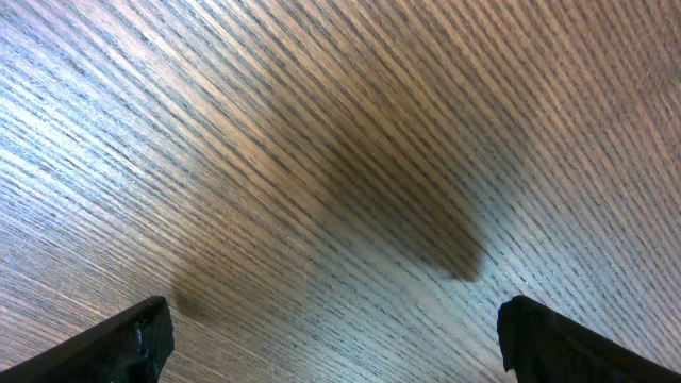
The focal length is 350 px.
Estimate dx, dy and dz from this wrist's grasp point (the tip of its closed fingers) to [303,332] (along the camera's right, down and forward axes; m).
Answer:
(-0.011, 0.010, 0.013)

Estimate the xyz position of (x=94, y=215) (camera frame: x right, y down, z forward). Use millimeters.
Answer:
(-64, 6, 88)

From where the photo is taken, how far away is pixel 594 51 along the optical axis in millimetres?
81

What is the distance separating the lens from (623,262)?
106 mm

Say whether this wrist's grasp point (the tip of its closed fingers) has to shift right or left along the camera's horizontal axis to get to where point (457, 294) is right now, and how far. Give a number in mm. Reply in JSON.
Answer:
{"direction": "right", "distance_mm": 36}

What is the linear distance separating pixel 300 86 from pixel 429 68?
0.099 feet

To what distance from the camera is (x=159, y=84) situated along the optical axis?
7.7 centimetres

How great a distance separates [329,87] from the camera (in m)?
0.080

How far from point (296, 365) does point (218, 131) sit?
0.080 meters

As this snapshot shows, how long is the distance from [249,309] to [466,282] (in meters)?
0.066

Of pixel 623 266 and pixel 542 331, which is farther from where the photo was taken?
pixel 623 266

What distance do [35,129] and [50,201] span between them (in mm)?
18

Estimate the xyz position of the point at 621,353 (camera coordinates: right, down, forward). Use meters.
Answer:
(0.051, 0.029, 0.062)

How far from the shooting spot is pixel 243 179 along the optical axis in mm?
87

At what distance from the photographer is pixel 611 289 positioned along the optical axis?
110 millimetres

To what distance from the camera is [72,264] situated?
0.306 feet

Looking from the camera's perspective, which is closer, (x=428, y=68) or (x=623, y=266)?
(x=428, y=68)

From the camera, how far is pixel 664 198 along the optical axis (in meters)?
0.098

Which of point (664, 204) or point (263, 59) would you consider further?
point (664, 204)

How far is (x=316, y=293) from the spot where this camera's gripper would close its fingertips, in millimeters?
11

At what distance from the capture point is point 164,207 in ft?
0.291

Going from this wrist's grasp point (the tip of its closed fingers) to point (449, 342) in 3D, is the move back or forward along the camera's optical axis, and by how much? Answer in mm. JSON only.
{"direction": "forward", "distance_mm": 19}

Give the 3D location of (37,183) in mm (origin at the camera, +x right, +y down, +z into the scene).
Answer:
(-75, -2, 84)

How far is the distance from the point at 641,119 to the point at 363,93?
0.073 metres

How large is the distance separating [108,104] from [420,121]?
73 millimetres
